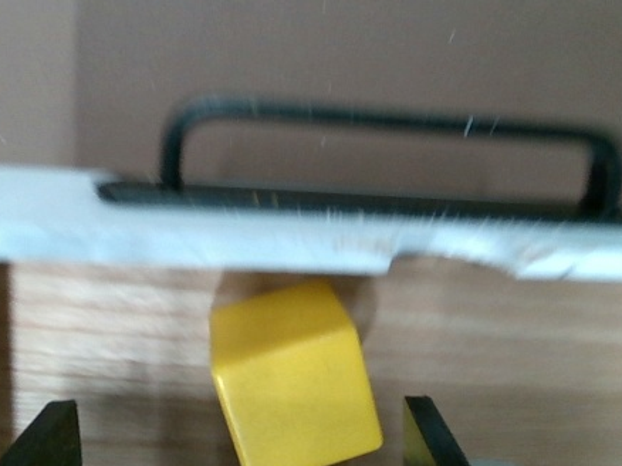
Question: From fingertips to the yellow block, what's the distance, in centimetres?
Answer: about 2.0cm

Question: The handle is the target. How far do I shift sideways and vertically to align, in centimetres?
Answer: 12.4cm to the right / 5.9cm up

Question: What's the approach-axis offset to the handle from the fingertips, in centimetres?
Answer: about 3.3cm

